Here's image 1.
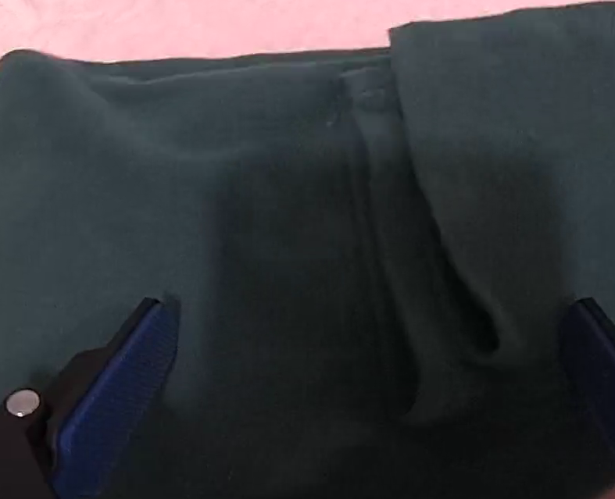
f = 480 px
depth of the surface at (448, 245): 5 inches
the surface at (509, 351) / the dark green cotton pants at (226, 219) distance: 3 inches
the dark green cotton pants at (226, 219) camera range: 5 inches
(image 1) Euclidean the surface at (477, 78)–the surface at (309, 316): 3 inches
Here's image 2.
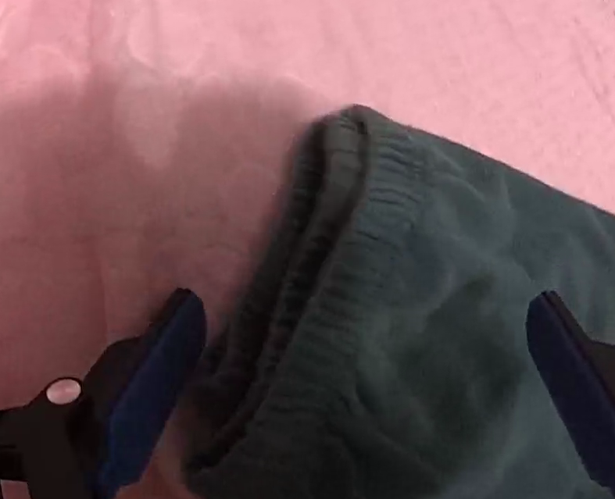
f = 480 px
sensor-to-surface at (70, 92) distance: 5 inches
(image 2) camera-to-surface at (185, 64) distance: 5 inches
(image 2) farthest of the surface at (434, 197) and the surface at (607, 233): The surface at (607, 233)
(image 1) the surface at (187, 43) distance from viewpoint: 7 inches
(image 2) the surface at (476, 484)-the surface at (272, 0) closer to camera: The surface at (476, 484)
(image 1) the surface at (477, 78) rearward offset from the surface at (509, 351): 1 inch
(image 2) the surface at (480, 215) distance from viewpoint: 6 inches
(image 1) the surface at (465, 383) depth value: 4 inches
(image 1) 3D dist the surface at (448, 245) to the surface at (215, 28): 5 inches
